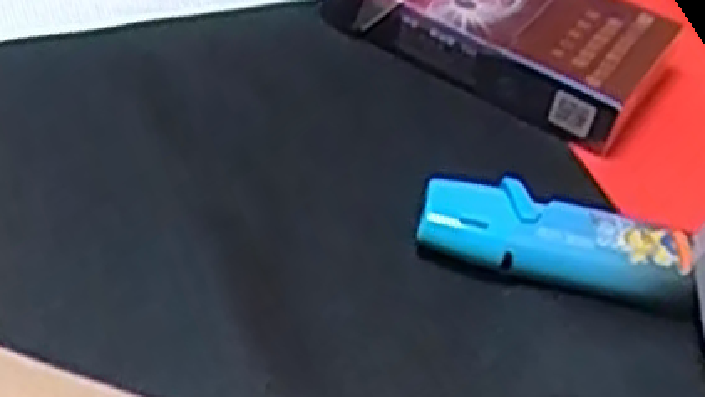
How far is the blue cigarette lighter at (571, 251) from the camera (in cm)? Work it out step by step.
Endpoints: (423, 205), (689, 269)
Actual span ≈ 7.0 cm
Span in the image = sqrt((689 - 423)^2 + (269 - 205)^2) = 274 px
Focal length ≈ 1170 px
Depth = focal length * actual span / span in the image = 1170 * 7.0 / 274 = 29.9 cm
